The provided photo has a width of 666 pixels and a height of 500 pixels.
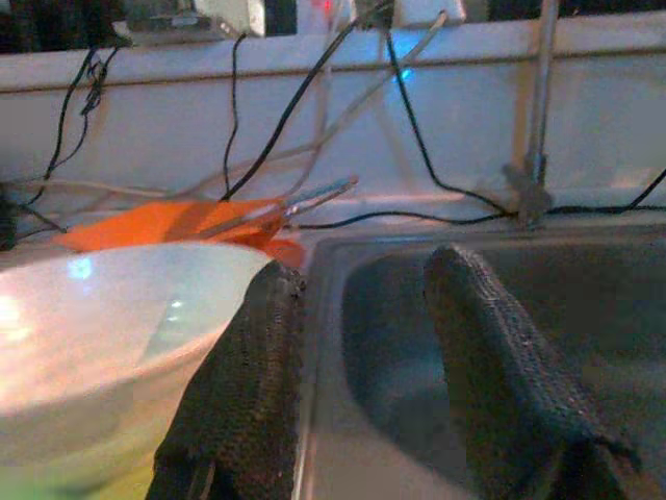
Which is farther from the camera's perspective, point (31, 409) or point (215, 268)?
point (215, 268)

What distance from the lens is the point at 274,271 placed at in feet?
0.305

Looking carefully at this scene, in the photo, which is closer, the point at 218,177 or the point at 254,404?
the point at 254,404

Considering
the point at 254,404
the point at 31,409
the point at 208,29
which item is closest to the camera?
the point at 254,404

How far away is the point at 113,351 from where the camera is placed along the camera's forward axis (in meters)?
0.224

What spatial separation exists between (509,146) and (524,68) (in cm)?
9.5

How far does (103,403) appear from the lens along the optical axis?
0.132 meters

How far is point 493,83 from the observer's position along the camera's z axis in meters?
0.523

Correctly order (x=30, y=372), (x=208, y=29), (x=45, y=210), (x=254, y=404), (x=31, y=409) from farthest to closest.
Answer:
(x=45, y=210) > (x=208, y=29) > (x=30, y=372) > (x=31, y=409) > (x=254, y=404)

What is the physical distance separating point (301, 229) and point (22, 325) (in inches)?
15.10

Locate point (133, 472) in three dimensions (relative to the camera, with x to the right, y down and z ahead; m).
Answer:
(-0.077, 0.084, 0.159)

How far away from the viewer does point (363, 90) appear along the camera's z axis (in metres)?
0.529

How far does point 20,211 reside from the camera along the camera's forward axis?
0.564m

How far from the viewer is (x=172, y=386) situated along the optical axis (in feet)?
0.478

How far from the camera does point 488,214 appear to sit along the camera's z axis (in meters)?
0.561

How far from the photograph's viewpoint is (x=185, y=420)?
0.060 m

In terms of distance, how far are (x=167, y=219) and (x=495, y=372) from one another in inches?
17.80

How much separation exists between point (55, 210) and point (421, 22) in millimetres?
534

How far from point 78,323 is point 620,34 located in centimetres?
61.9

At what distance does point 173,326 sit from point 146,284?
0.105 feet

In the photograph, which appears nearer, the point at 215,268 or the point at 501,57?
the point at 215,268

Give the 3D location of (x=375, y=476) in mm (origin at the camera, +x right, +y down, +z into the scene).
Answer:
(17, 97, 182)

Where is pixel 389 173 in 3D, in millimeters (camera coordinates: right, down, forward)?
(72, -105, 564)
